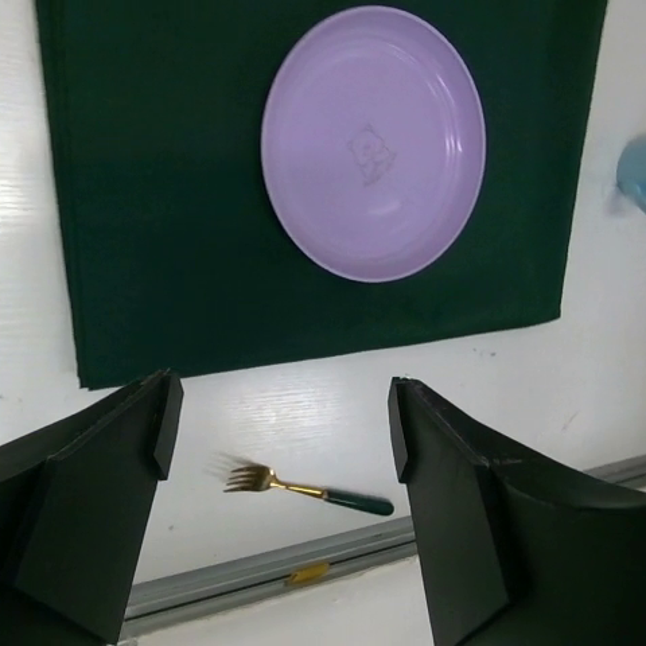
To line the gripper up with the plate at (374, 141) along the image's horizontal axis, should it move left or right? right
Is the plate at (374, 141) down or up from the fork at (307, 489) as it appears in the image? up
